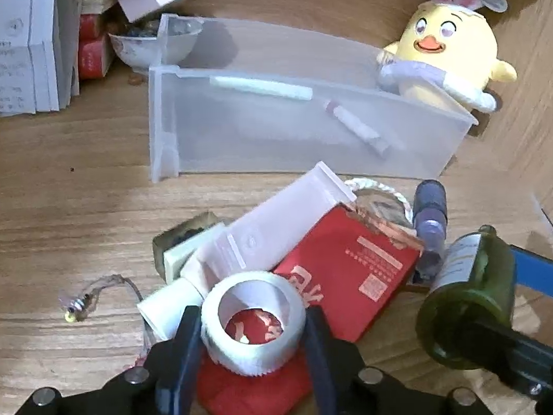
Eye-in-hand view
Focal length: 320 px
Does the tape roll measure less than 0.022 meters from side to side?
No

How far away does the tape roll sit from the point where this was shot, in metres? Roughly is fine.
0.12

